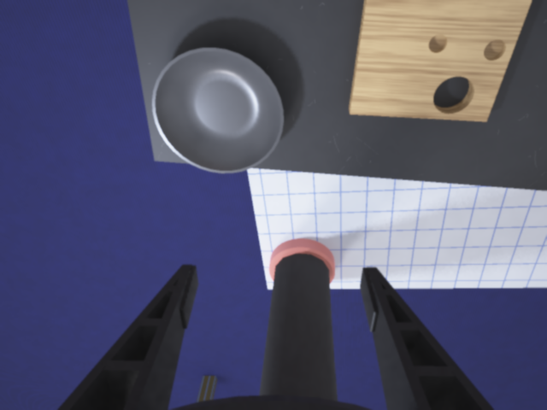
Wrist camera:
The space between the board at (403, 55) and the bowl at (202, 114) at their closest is 7 cm.
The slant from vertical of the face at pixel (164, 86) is 38°.
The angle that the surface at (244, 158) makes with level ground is 48°.
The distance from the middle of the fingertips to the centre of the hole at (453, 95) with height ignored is 15 cm.
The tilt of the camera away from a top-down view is 37°.
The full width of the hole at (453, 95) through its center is 4 cm.
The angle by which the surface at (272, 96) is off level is 49°.
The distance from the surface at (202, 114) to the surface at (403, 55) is 21 cm.
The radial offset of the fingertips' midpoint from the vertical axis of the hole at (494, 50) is 17 cm.
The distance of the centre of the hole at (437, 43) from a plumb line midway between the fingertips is 12 cm.
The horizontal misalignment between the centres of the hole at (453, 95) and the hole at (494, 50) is 5 cm.
